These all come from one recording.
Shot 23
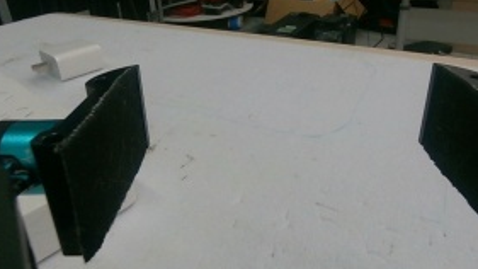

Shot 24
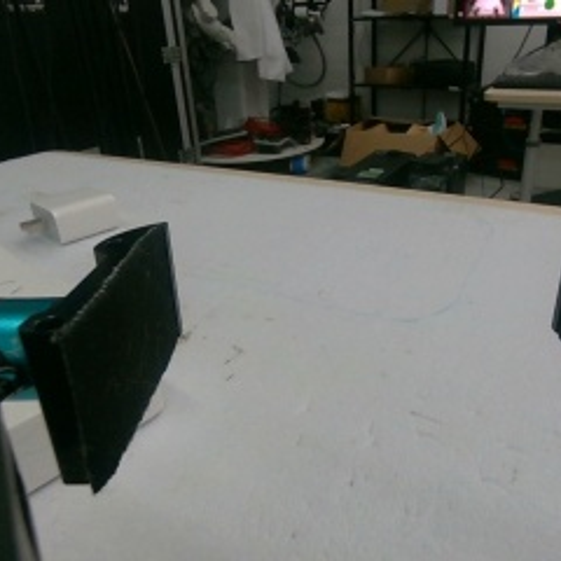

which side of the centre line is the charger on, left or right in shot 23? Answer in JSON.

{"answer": "left"}

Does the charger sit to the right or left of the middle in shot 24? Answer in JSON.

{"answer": "left"}

